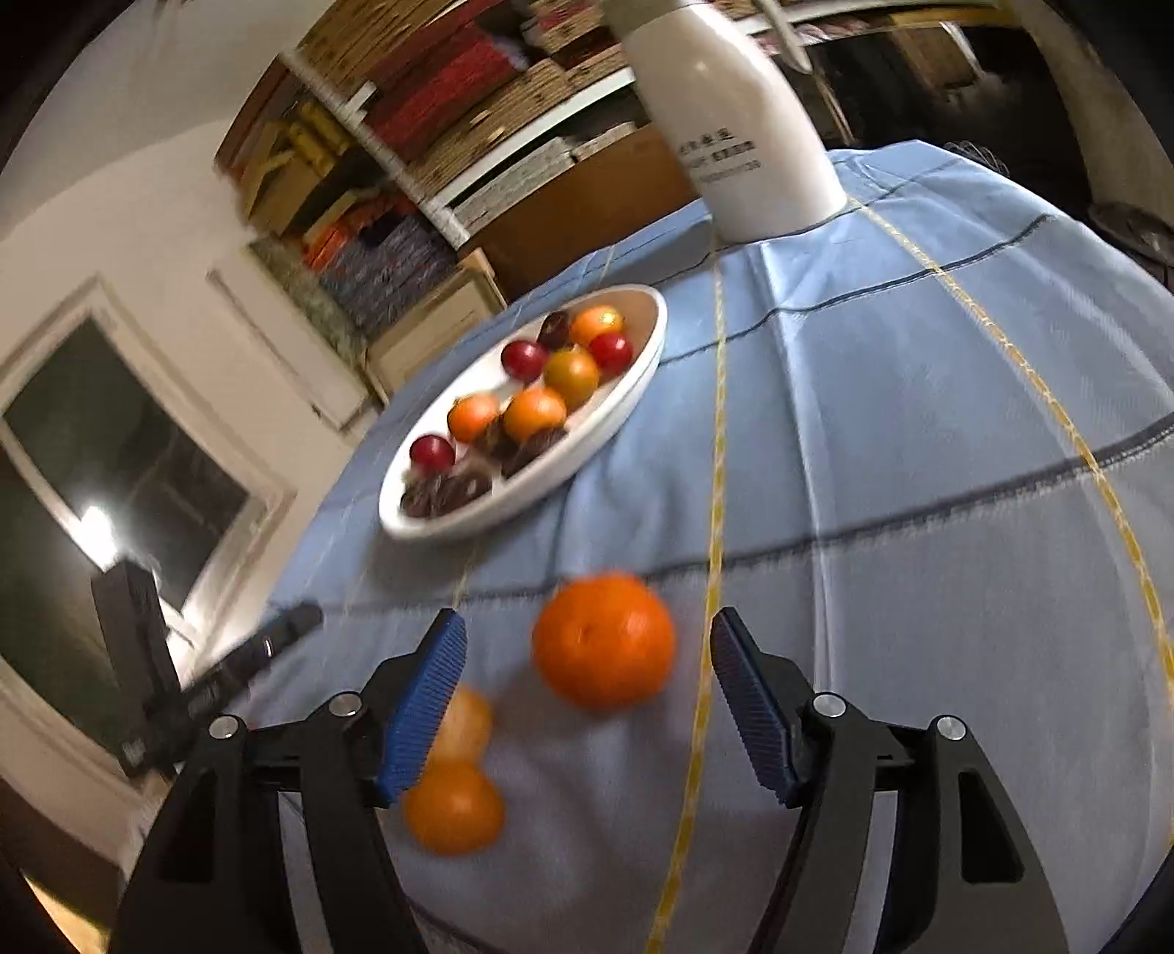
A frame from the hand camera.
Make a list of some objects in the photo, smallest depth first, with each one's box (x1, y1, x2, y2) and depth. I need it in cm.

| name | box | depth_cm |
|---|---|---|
| dark brown date | [502, 428, 568, 478] | 23.7 |
| dark brown date | [434, 468, 492, 516] | 26.4 |
| red grape | [588, 332, 633, 377] | 28.4 |
| dark brown date | [473, 416, 518, 464] | 29.0 |
| dark brown date | [401, 472, 448, 519] | 29.8 |
| white oval bowl | [379, 285, 667, 541] | 30.3 |
| red grape | [409, 434, 456, 474] | 33.4 |
| red grape | [501, 339, 548, 384] | 36.3 |
| dark brown date | [536, 310, 572, 353] | 37.4 |
| brown cardboard box | [468, 125, 697, 300] | 95.6 |
| woven storage basket | [454, 136, 574, 233] | 98.2 |

